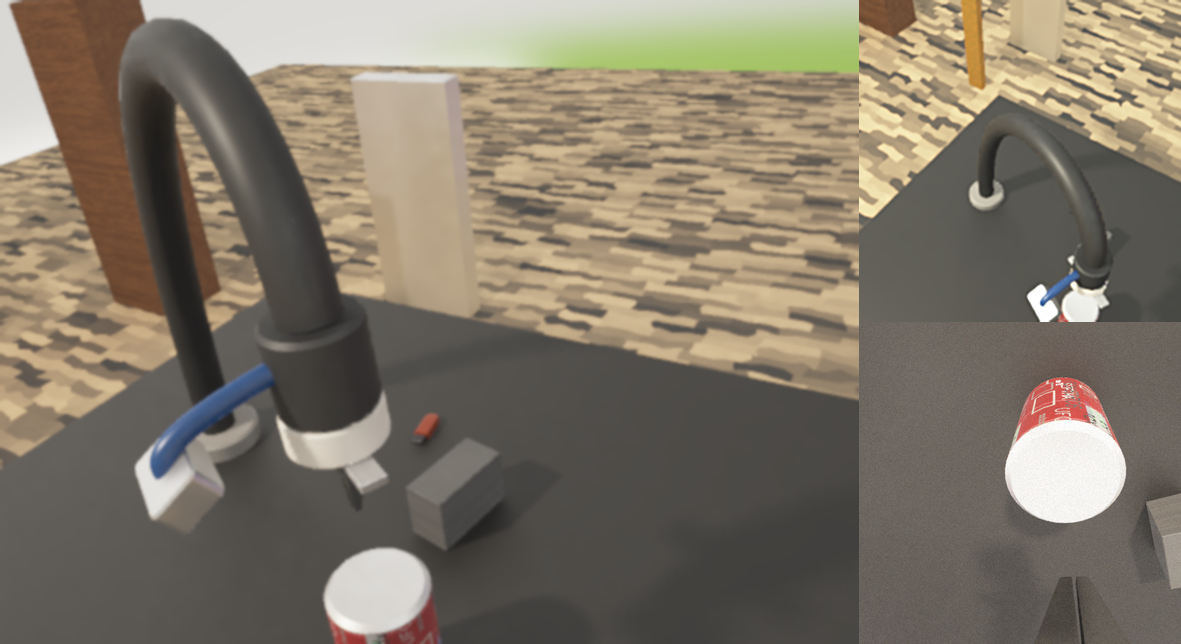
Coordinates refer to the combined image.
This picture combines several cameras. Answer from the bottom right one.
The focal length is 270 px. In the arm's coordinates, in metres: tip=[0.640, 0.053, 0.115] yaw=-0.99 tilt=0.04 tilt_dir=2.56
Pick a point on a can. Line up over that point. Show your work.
Can: pixel (1064, 454)
Where the gripper would land: (1067, 477)
Error right in the image ≈ -0.002 m
Error up in the image ≈ 0.016 m
Image right, in the arm's axes = (cos(yaw), sin(yaw)) = (cos(-0.99), sin(-0.99)) = (0.549, -0.836)
Image up, in the arm's axes = (-sin(yaw), cos(yaw)) = (0.836, 0.549)
Move = error right × image right + error up × image up = -0.002 × (0.549, -0.836) + 0.016 × (0.836, 0.549) = (0.012, 0.010) m
Target = tip + move = (0.640, 0.053) + (0.012, 0.010) = (0.652, 0.063) m
Distance to move = √(0.012² + 0.010²) = 0.016 m
Already lined up (within 0.02 m)? 0.016 < 0.02, so yes
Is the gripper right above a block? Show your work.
Block: pixel (1179, 540)
Where the gripper would land: (1067, 477)
Error right in the image ≈ 0.114 m
Error up in the image ≈ -0.106 m
Image right, in the arm's axes = (cos(yaw), sin(yaw)) = (cos(-0.99), sin(-0.99)) = (0.549, -0.836)
Image up, in the arm's axes = (-sin(yaw), cos(yaw)) = (0.836, 0.549)
Move = error right × image right + error up × image up = 0.114 × (0.549, -0.836) + (-0.106) × (0.836, 0.549) = (-0.026, -0.153) m
Target = tip + move = (0.640, 0.053) + (-0.026, -0.153) = (0.614, -0.100) m
Distance to move = √((-0.026)² + (-0.153)²) = 0.155 m
Lined up (within 0.02 m)? 0.155 ≥ 0.02, so no
